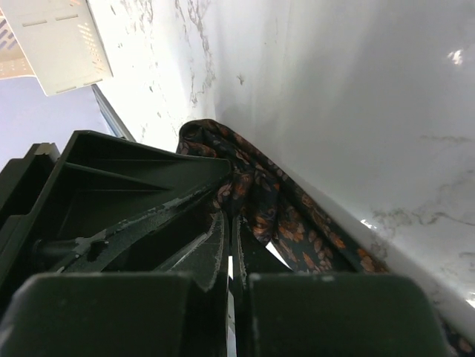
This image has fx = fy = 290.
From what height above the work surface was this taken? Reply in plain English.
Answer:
It's 7.5 cm up.
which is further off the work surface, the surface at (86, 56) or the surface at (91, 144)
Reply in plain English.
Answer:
It's the surface at (91, 144).
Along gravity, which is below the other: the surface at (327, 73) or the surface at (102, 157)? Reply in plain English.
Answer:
The surface at (327, 73) is lower.
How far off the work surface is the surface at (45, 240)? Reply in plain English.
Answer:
Its height is 10.2 cm.
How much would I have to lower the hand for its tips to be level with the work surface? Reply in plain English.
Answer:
I'd estimate 2.6 cm.
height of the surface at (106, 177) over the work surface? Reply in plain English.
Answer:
Its height is 7.2 cm.
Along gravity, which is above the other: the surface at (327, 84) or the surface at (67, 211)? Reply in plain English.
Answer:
It's the surface at (67, 211).
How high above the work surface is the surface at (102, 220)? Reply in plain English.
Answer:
It's 8.1 cm up.
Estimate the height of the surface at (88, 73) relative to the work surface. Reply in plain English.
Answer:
Its height is 3.0 cm.
